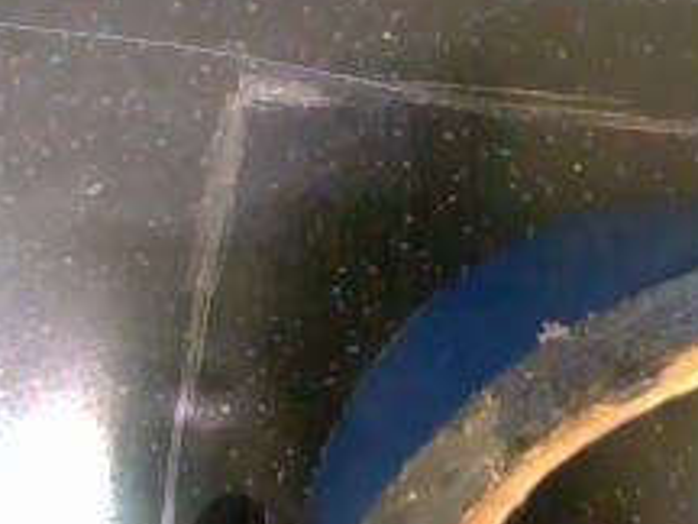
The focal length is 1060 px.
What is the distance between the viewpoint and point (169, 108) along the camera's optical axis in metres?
0.115

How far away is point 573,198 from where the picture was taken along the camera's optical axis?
11.4 cm

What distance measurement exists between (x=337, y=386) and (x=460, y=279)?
0.018 m

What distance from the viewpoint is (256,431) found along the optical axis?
0.117 meters

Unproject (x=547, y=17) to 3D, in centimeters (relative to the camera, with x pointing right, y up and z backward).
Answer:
(2.1, 2.6, -11.3)

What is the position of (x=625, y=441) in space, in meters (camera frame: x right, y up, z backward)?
(0.029, -0.019, -0.113)

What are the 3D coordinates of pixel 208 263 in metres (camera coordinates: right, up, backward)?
(-0.015, 0.000, -0.116)

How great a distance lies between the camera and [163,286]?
11.7cm

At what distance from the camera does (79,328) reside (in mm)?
117

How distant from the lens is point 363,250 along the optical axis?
115 mm

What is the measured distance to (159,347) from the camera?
11.7 cm

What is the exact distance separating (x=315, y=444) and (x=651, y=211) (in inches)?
1.71

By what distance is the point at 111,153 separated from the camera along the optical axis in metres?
0.116

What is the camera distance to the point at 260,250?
0.116m

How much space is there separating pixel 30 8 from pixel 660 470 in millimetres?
84

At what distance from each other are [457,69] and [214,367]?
42mm
